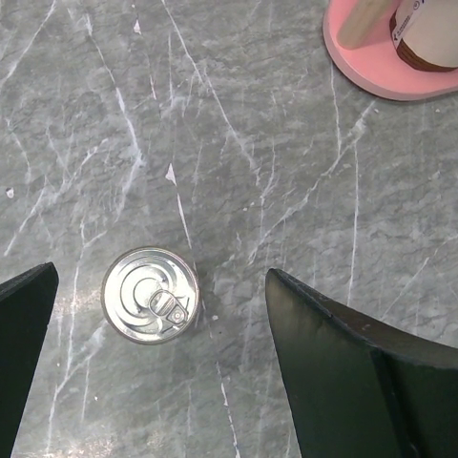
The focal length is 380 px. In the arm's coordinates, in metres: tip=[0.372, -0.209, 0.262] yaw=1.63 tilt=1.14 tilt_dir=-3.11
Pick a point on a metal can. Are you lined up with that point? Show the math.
Metal can: pixel (151, 296)
Spot straight below the gripper: (155, 301)
Error right in the picture ≈ -0.004 m
Error up in the picture ≈ 0.004 m
Picture right, in the arm's axes = (cos(yaw), sin(yaw)) = (cos(1.63), sin(1.63)) = (-0.059, 0.998)
Picture up, in the arm's axes = (-sin(yaw), cos(yaw)) = (-0.998, -0.059)
Move = error right * picture right + error up * picture up = -0.004 * (-0.059, 0.998) + 0.004 * (-0.998, -0.059) = (-0.004, -0.004) m
Target = tip + move = (0.372, -0.209) + (-0.004, -0.004) = (0.368, -0.213) m
Length of the move = sqrt((-0.004)^2 + (-0.004)^2) = 0.006 m
Lined up (within 0.02 m)? 0.006 < 0.02, so yes
